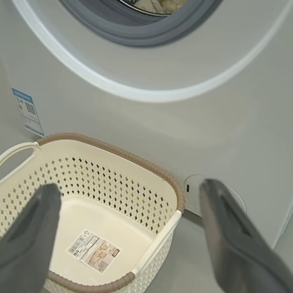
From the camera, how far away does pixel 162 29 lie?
17.93 inches

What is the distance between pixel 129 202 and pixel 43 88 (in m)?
0.271

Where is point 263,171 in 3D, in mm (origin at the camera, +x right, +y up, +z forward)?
(156, -35, 482)

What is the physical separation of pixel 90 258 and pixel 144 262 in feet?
0.621

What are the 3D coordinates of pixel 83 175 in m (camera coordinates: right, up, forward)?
(-0.119, -0.054, 0.658)

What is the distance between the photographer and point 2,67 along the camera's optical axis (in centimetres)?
110.3

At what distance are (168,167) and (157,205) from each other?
6.6cm

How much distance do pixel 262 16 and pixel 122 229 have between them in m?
0.418

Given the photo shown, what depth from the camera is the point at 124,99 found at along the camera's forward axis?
55.4 cm

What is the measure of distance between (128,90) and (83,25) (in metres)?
0.120

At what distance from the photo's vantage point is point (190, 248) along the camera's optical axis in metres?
0.608

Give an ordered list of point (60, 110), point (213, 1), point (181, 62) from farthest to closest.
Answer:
1. point (60, 110)
2. point (181, 62)
3. point (213, 1)

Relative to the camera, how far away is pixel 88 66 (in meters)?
0.583

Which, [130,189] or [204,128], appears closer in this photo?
[204,128]

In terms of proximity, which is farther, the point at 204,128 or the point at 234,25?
the point at 204,128

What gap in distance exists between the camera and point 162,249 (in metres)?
0.473

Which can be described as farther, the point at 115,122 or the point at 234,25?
the point at 115,122

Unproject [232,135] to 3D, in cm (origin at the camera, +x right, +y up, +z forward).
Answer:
(11.3, 1.4, 47.3)

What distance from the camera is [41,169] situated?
627 mm

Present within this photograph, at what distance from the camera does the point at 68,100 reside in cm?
65.1

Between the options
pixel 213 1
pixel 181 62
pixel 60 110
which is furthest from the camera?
pixel 60 110

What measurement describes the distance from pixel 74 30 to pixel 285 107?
33.9 centimetres

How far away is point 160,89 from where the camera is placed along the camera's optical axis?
1.715 feet
